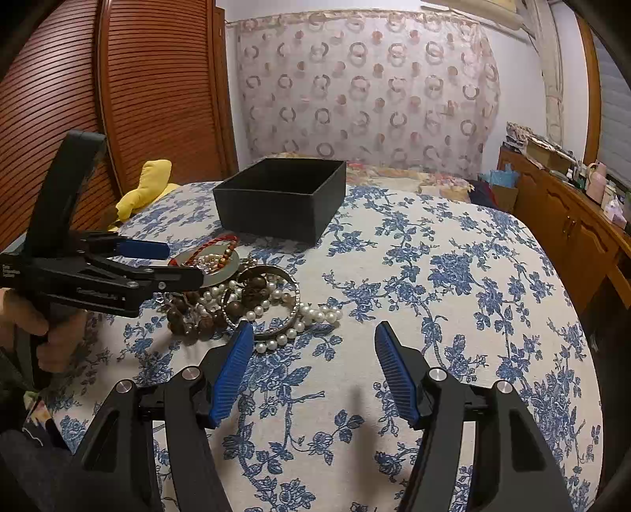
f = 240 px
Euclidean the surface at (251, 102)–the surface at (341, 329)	238cm
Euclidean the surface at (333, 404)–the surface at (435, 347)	8cm
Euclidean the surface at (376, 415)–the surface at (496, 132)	238cm
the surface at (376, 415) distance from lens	12cm
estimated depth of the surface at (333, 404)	13cm
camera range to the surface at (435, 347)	15cm
